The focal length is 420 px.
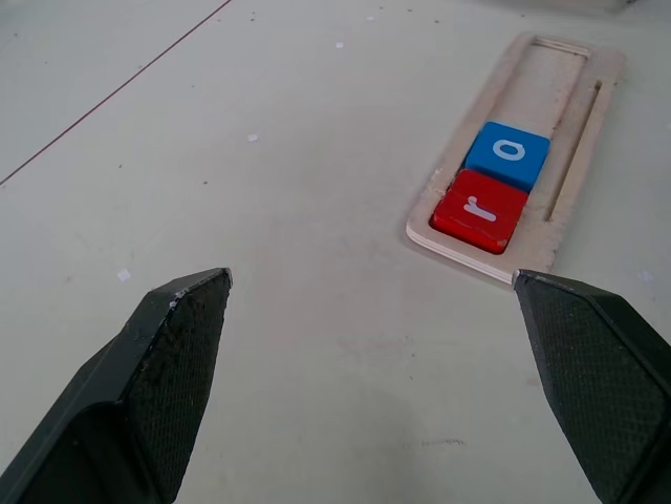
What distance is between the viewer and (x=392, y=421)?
0.136m

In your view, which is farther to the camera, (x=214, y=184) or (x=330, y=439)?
(x=214, y=184)

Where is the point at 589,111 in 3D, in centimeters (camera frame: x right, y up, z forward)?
(12.7, 6.8, 19.6)

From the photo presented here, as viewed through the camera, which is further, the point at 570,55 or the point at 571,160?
the point at 570,55

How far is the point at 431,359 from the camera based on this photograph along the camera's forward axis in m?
0.145

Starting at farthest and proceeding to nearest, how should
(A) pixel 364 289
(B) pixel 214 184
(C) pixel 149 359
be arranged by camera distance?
(B) pixel 214 184 → (A) pixel 364 289 → (C) pixel 149 359

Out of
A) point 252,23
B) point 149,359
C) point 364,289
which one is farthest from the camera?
point 252,23

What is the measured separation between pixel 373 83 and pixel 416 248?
0.354 feet

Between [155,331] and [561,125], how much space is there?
201mm

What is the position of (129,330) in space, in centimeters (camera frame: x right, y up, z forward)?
(-3.3, -1.3, 6.7)

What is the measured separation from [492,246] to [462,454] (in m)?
0.076

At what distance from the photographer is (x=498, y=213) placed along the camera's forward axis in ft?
0.543

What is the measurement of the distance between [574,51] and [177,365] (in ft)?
0.848

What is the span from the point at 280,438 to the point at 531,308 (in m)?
0.089

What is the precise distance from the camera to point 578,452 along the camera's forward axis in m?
0.075

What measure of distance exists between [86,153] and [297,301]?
0.144m

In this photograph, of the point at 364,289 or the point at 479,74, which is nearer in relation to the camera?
the point at 364,289

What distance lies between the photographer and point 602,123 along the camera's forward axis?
19.2cm

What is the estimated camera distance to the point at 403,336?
0.496 ft

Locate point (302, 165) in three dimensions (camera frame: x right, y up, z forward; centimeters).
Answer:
(-1.3, 4.2, 20.0)

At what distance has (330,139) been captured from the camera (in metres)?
0.208

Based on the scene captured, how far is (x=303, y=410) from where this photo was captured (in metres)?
0.140

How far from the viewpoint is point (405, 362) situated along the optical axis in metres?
0.146
